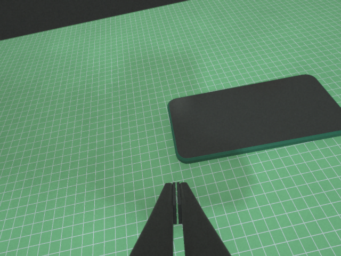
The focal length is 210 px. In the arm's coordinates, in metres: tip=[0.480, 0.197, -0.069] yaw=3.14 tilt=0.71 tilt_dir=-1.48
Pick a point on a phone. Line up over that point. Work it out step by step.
Phone: pixel (252, 118)
Spot straight below the gripper: (176, 191)
Gap right in the picture: about 0.073 m
Gap up in the picture: about 0.060 m
Picture right, in the arm's axes = (cos(yaw), sin(yaw)) = (cos(3.14), sin(3.14)) = (-1.000, 0.002)
Picture up, in the arm's axes = (-sin(yaw), cos(yaw)) = (-0.002, -1.000)
Move = gap right * picture right + gap up * picture up = 0.073 * (-1.000, 0.002) + 0.060 * (-0.002, -1.000) = (-0.073, -0.060) m
New position = tip + move = (0.480, 0.197) + (-0.073, -0.060) = (0.407, 0.137) m
Length of the move = sqrt((-0.073)^2 + (-0.060)^2) = 0.094 m
Lined up to begin with (within 0.02 m)? 0.094 >= 0.02, so no
